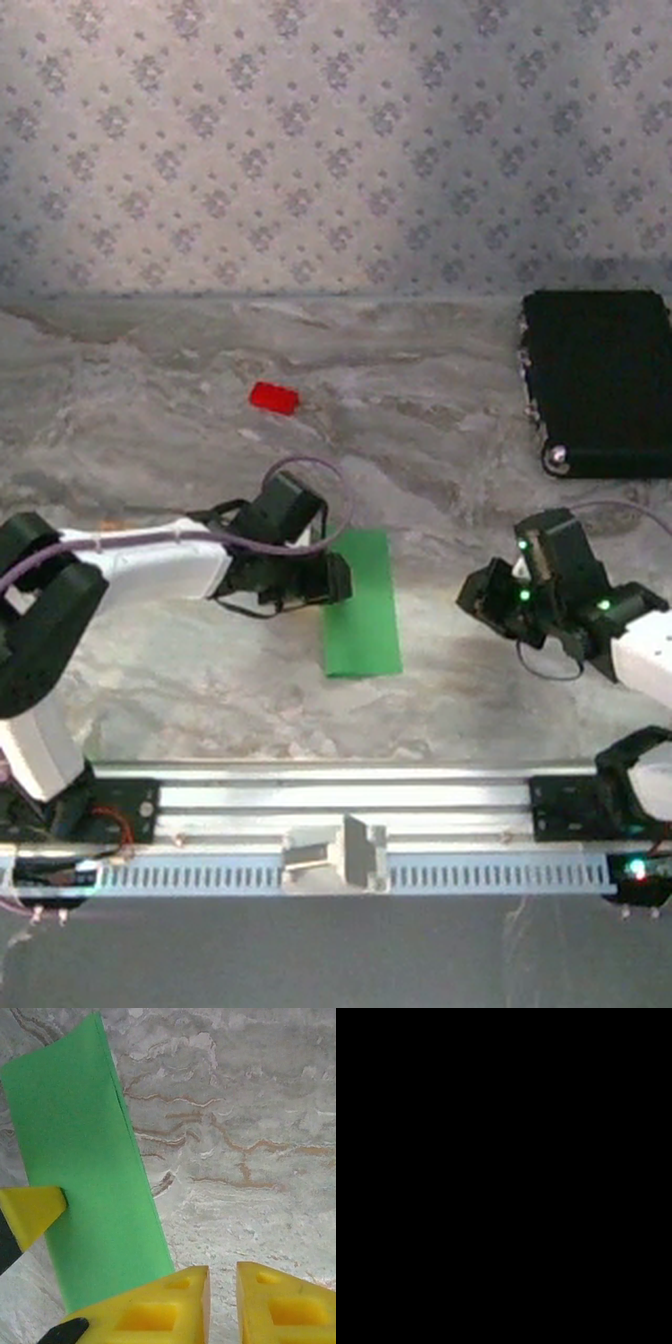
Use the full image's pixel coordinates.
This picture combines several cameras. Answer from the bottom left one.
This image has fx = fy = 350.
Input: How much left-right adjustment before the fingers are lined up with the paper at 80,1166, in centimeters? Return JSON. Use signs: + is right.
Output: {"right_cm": -8.7}
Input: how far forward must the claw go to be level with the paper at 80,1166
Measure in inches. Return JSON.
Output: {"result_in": 4.8}
